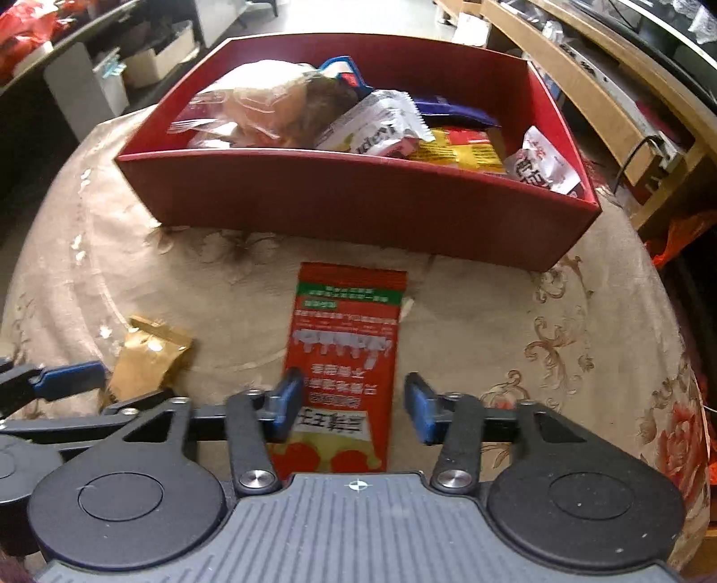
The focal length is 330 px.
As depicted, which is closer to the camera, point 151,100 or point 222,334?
point 222,334

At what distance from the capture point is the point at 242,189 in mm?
165

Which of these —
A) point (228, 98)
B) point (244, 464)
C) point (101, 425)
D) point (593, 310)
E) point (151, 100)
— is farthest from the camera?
point (151, 100)

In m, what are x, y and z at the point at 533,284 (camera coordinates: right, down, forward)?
(0.109, -0.011, 0.188)

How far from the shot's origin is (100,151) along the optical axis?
252 mm

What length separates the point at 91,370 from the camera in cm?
14.6

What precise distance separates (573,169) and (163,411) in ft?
0.71

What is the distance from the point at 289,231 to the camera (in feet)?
0.64

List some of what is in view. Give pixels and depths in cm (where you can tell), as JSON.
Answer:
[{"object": "orange bag", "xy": [681, 238]}, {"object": "red box", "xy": [359, 202], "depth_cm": 16.3}, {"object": "long red snack packet", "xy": [345, 359], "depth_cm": 16.2}, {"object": "wooden TV bench", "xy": [605, 103], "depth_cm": 27.6}]

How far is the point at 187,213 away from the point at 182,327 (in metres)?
0.07

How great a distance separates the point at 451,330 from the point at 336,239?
0.09 m

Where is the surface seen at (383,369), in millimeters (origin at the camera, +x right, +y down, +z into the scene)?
(12, 32, 160)

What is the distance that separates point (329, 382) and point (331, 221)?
8.6cm

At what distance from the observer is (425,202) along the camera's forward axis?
155mm

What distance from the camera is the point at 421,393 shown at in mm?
108

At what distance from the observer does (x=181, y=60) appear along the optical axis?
64.5 centimetres

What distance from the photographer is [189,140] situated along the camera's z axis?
0.21 meters

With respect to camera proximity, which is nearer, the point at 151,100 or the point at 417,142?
the point at 417,142
